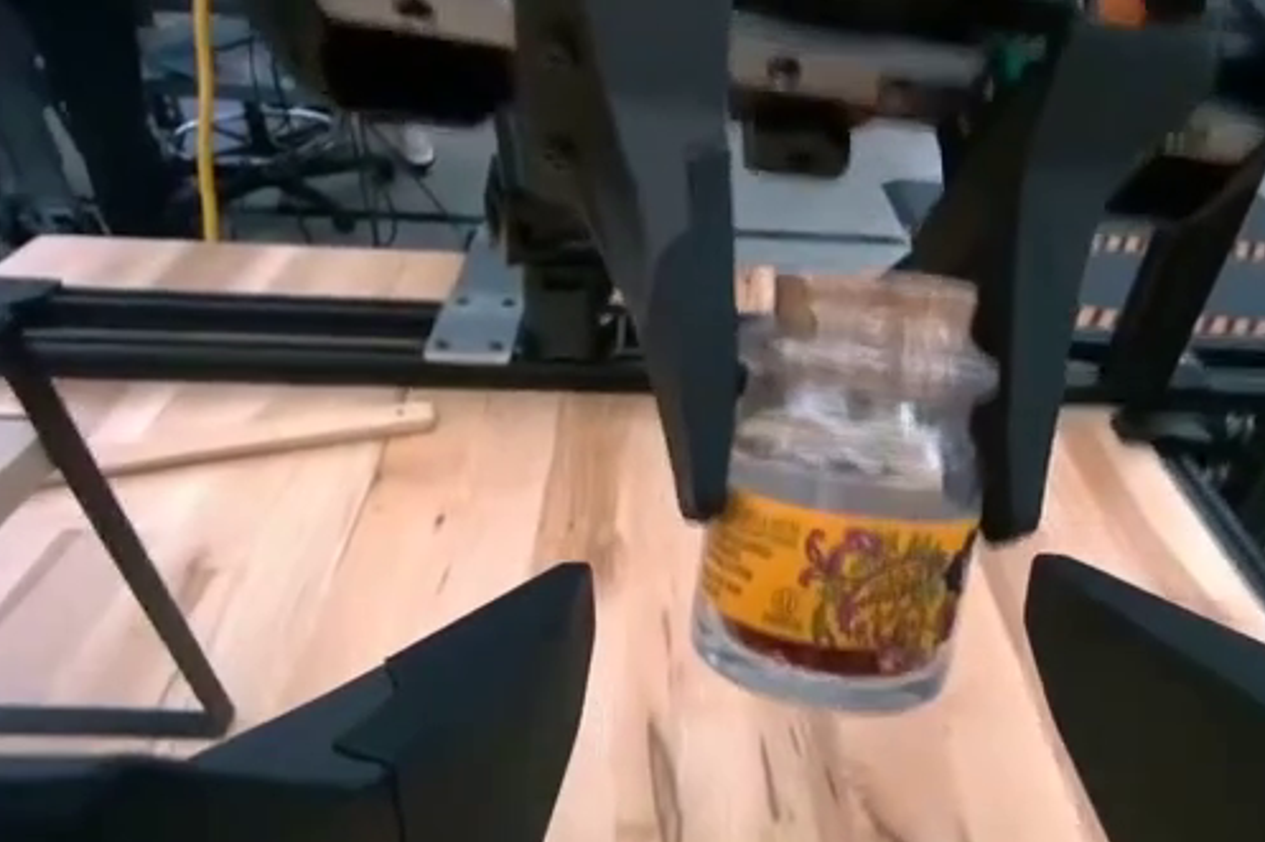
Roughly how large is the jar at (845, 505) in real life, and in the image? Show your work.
Actual size: about 6.0 cm
Edges: (810, 704), (887, 276)
Apparent size = sqrt((887 - 810)^2 + (704 - 276)^2) = 435 px
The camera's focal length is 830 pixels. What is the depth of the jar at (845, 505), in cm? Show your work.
Distance = focal length * actual size / apparent size = 830 * 6.0 / 435 = 11.4 cm
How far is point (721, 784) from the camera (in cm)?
31.5
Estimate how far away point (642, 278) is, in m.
0.118
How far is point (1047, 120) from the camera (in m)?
0.123
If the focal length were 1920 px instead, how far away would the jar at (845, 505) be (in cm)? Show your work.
Distance = focal length * actual size / apparent size = 1920 * 6.0 / 435 = 26.5 cm
